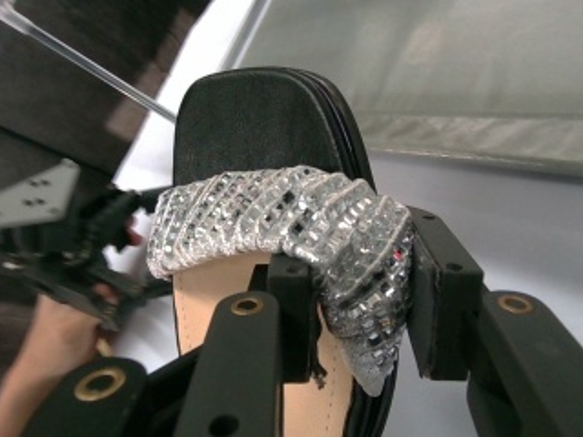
spatial distance the surface at [86, 148] to the rhinestone toe strap at [283, 219]: 1.338 meters
camera-to-rhinestone toe strap at [283, 219] distance: 0.088 meters
the surface at [6, 288] depth estimate: 1.219 meters
the surface at [6, 288] → the surface at [505, 244] length: 1.412 meters
